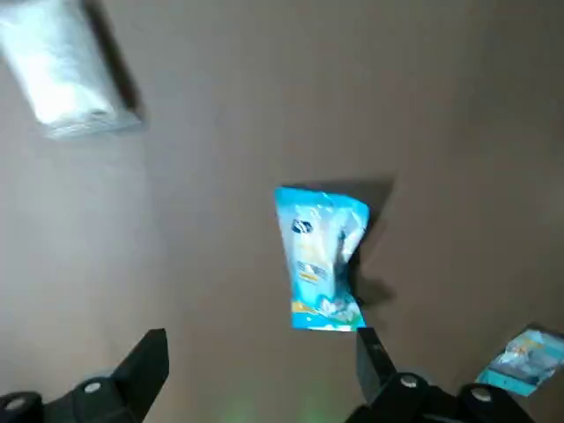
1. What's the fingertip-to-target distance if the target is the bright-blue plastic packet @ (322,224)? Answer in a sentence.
The fingertips are 0.194 m from the bright-blue plastic packet @ (322,224).
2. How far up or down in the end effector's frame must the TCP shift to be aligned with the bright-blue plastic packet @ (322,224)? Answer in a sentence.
The gripper's vertical error to the bright-blue plastic packet @ (322,224), expressed in its own frame, is 0.022 m up.
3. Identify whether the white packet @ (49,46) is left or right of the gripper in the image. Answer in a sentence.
I'd say left.
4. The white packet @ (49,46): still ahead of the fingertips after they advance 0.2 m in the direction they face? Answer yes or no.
no
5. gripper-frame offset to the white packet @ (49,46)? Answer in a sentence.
In the end effector's own frame, reaching the white packet @ (49,46) takes a move of 0.182 m left, 0.175 m up and 0.141 m forward.
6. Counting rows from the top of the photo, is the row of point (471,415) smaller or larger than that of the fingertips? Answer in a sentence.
The row number is larger for point (471,415).
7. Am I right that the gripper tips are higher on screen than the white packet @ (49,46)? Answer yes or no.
No.
